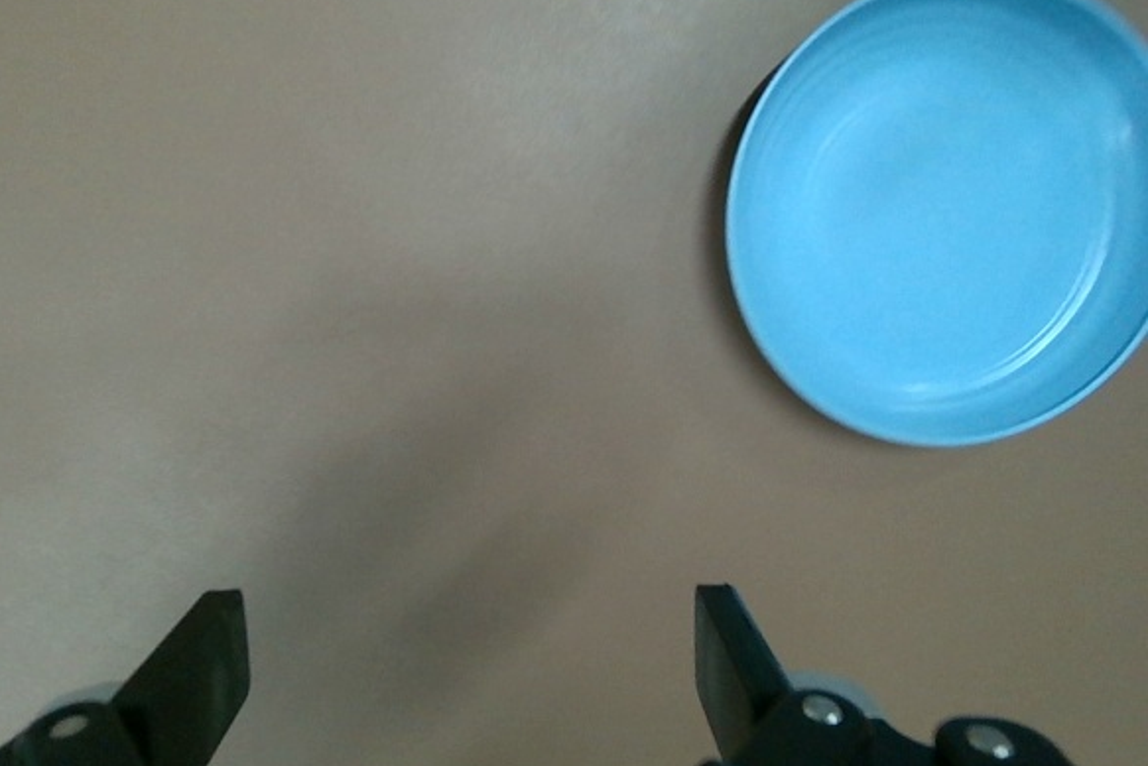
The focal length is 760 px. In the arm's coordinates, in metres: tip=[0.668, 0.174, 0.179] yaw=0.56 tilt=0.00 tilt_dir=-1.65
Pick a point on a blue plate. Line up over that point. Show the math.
Blue plate: pixel (940, 184)
Spot straight below the gripper: (494, 404)
Gap right in the picture: about 0.198 m
Gap up in the picture: about 0.096 m
Picture right, in the arm's axes = (cos(yaw), sin(yaw)) = (cos(0.56), sin(0.56)) = (0.847, 0.531)
Picture up, in the arm's axes = (-sin(yaw), cos(yaw)) = (-0.531, 0.847)
Move = gap right * picture right + gap up * picture up = 0.198 * (0.847, 0.531) + 0.096 * (-0.531, 0.847) = (0.117, 0.186) m
New position = tip + move = (0.668, 0.174) + (0.117, 0.186) = (0.785, 0.360) m
Distance to move = sqrt(0.117^2 + 0.186^2) = 0.220 m
Lined up already (within 0.02 m)? 0.220 >= 0.02, so no
